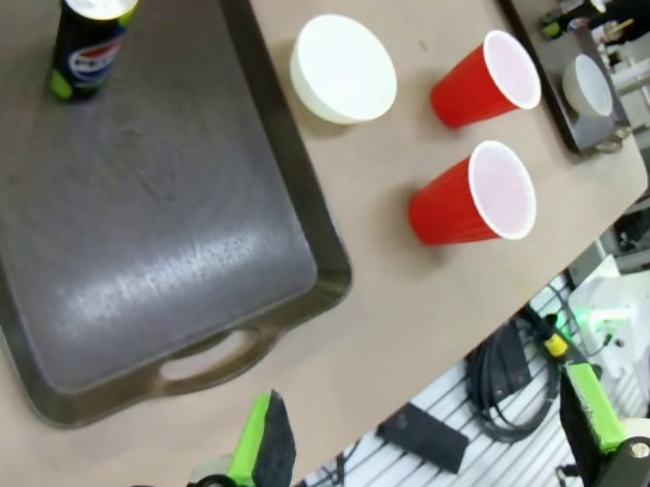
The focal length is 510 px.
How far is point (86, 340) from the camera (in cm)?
31.5
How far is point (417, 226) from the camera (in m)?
0.568
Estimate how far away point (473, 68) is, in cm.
58.7
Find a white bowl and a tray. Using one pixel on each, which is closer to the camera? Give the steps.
White bowl: at (341, 68), depth ≈ 50.4 cm
Tray: at (149, 219), depth ≈ 37.7 cm
Compare the depths: 37.7 < 50.4
Closer to the camera: tray
